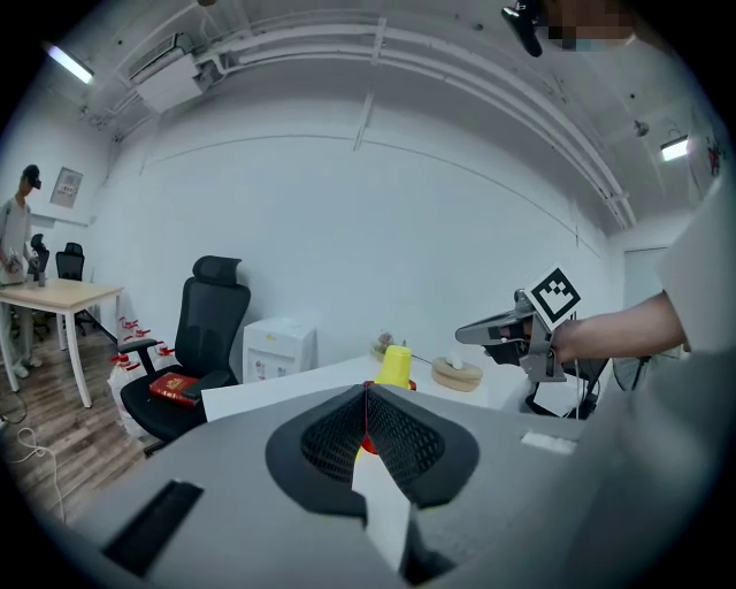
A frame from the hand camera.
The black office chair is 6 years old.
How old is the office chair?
The office chair is 6 years old.
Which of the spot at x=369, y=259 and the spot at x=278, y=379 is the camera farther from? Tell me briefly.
It would be the spot at x=369, y=259.
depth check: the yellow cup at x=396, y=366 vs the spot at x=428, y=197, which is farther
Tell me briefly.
That's the spot at x=428, y=197.
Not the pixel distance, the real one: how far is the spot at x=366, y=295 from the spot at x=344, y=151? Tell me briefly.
Around 104.0 cm, point to point.
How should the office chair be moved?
Roll it gently by the backrest.
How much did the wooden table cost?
Can't tell from the photo.
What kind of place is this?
It is an indoor room with white walls and a wood-look floor.
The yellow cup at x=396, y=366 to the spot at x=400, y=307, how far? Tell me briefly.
77.7 cm or so.
